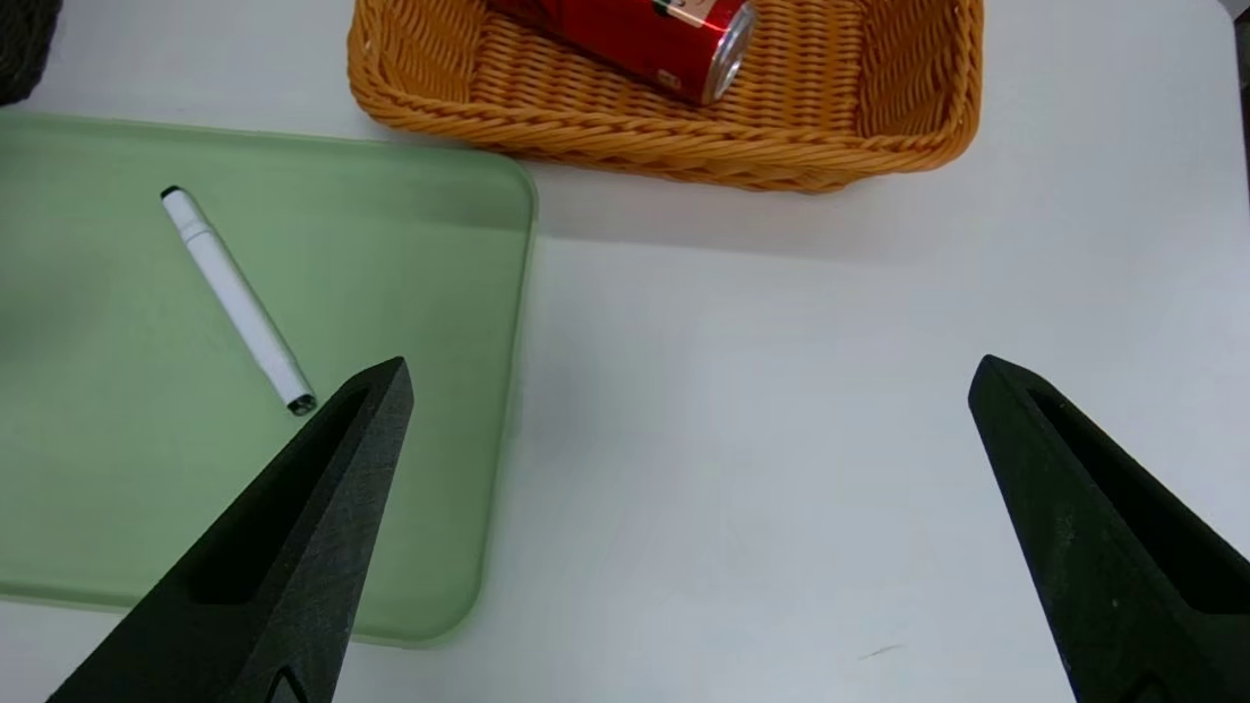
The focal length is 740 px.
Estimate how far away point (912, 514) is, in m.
0.378
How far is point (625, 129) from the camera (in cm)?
33.5
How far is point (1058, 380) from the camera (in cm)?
39.5
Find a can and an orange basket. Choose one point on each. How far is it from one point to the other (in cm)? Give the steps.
Can: pixel (642, 33), depth ≈ 38.6 cm
Orange basket: pixel (686, 143), depth ≈ 33.2 cm
Difference in the image plane ≈ 8.1 cm
Depth difference = 38.6 - 33.2 = 5.4 cm
Distance = sqrt(difference in the image plane^2 + depth difference^2) = sqrt(8.1^2 + 5.4^2) = 9.7 cm
